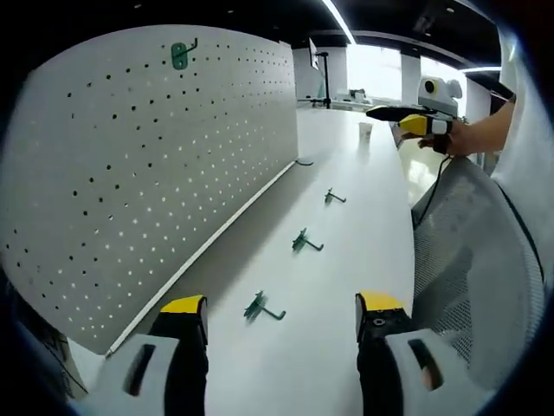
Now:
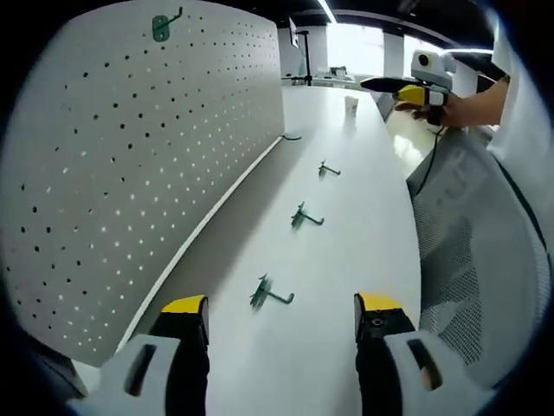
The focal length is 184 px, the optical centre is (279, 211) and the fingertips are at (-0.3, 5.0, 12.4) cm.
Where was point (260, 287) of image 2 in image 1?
[255, 301]
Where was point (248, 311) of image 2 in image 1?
[242, 323]
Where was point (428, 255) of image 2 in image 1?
[425, 287]
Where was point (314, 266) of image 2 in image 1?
[309, 288]
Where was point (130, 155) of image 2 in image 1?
[149, 172]
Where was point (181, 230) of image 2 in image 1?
[191, 243]
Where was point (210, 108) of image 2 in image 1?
[225, 133]
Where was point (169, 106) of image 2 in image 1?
[185, 130]
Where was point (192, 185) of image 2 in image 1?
[204, 205]
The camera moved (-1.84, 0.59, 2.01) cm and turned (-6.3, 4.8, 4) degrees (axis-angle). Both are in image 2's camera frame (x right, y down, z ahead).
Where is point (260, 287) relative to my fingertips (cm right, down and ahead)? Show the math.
Same point in image 1: (255, 301)
Lens distortion: small
With the camera's turn undone = (255, 301) rotated by (6.3, -4.8, -4) degrees = (246, 280)
Parallax in x = 246 - 260 = -14 px
Pixels from centre = 246 - 279 = -33 px
Depth = (focal length × move right - pixels from centre × move ahead) / parallax = (184 × (-1.84) - (-33) × 2.01) / (-14) = (-338.56 - (-66.33)) / (-14) = -272.23 / (-14) = 19.4 cm
Right of the camera ≈ -2.2 cm
Down from the camera ≈ 8.6 cm
From the fingertips = (right, down, depth) - fingertips = (-2.2, 8.6, 19.4) - (-0.3, 5.0, 12.4) = (-1.9, 3.6, 7.0) cm
Between the fingers? no
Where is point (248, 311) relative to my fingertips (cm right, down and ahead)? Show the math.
Same point in image 1: (242, 323)
Lens distortion: large, but it mostly cancels out here
With the camera's turn undone = (242, 323) rotated by (6.3, -4.8, -4) degrees = (235, 301)
Parallax in x = 235 - 248 = -13 px
Pixels from centre = 235 - 279 = -44 px
Depth = (focal length × move right - pixels from centre × move ahead) / parallax = (184 × (-1.84) - (-44) × 2.01) / (-13) = (-338.56 - (-88.44)) / (-13) = -250.12 / (-13) = 19.2 cm
Right of the camera ≈ -3.7 cm
Down from the camera ≈ 11.8 cm
From the fingertips = (right, down, depth) - fingertips = (-3.7, 11.8, 19.2) - (-0.3, 5.0, 12.4) = (-3.4, 6.8, 6.8) cm
Between the fingers? no
